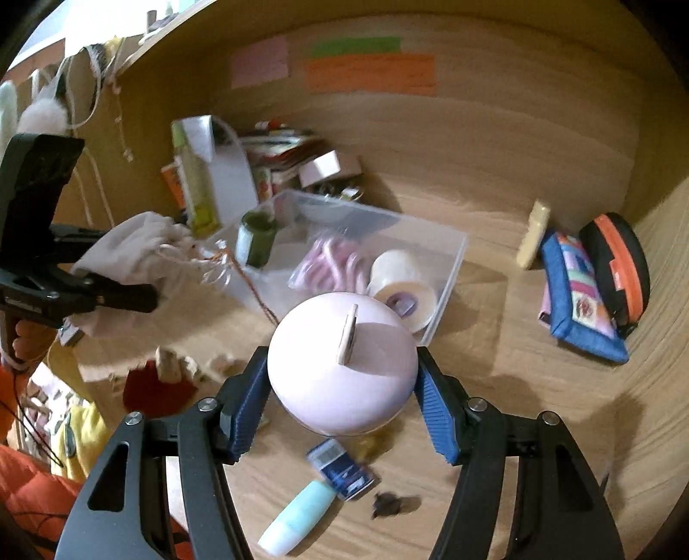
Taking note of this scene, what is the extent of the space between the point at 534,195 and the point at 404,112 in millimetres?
221

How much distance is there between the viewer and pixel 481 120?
26.8 centimetres

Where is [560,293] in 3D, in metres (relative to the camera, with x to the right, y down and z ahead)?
(0.232, 0.007, 0.209)

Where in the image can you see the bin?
[448, 284]

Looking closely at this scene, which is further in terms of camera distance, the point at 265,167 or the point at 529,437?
the point at 265,167

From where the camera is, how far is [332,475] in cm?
15.9

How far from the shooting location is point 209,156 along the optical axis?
0.300 meters

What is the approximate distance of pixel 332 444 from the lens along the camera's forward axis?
17.9cm

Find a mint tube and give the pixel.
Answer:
(297, 517)

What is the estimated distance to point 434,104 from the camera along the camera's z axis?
285 mm

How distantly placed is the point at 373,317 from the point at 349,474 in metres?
0.139

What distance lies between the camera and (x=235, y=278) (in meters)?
0.264

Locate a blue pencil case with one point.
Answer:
[577,293]

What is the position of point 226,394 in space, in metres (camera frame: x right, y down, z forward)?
(-0.039, 0.037, 0.079)

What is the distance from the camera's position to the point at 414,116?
12.24 inches

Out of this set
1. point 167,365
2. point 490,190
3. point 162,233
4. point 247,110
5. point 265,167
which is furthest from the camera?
point 247,110

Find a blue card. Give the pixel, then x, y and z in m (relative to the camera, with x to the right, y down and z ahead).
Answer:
(344, 469), at (0.003, 0.135, 0.162)

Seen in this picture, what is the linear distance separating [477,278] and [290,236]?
274mm

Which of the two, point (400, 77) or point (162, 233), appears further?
point (400, 77)

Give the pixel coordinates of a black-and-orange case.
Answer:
(620, 267)

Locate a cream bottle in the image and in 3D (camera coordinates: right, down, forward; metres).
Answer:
[534, 232], at (0.256, -0.070, 0.277)

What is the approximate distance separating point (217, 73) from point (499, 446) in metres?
0.653

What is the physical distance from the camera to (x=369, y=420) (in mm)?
82
